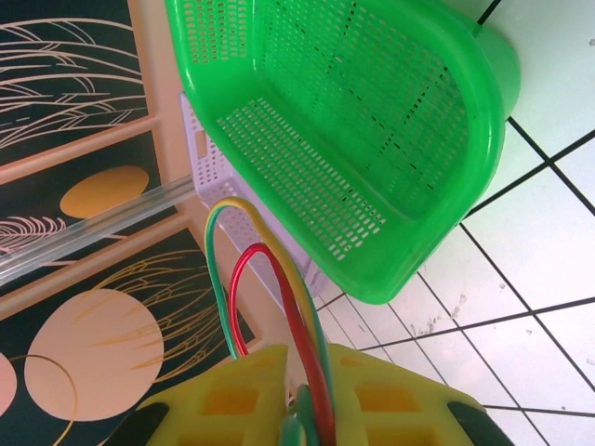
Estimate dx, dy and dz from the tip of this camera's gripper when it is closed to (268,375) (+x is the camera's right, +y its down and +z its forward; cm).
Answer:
(-0.8, -0.5, -2.0)

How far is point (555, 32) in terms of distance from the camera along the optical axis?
210 mm

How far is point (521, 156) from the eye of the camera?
0.260 meters

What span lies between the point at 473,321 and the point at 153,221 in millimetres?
725

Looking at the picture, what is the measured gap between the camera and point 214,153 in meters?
0.683

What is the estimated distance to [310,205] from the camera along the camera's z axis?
40.8 cm

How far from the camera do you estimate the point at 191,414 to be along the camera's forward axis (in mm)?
62

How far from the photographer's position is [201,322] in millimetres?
811

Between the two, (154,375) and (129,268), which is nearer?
(154,375)

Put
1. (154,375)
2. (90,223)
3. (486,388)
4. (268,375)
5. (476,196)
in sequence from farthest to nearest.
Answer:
(90,223), (154,375), (486,388), (476,196), (268,375)

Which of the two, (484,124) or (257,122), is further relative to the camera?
(257,122)

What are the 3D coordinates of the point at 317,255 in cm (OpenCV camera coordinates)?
(2.1, 2.9, 38.4)

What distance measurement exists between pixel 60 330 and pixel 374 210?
0.697 metres

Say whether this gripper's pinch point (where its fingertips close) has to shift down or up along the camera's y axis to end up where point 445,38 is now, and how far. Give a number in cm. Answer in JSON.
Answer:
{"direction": "up", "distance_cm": 11.9}

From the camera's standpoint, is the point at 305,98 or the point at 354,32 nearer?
the point at 354,32

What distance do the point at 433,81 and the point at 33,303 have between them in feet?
2.749

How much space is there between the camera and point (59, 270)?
77.8cm

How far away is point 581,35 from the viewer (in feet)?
0.663

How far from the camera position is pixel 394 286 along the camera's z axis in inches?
11.56

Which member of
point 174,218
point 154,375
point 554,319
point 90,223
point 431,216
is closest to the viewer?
point 431,216

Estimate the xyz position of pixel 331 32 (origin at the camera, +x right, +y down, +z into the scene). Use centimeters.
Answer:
(3.2, -18.4, 34.6)

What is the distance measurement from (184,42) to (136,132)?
0.951ft

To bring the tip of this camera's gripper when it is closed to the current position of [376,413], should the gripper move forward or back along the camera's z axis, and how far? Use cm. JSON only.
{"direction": "back", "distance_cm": 3.1}

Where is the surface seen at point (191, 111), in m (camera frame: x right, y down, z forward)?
(-0.166, -0.181, 0.577)

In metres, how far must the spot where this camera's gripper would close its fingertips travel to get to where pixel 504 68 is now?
0.225

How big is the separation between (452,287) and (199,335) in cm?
58.8

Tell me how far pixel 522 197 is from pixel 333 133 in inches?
8.25
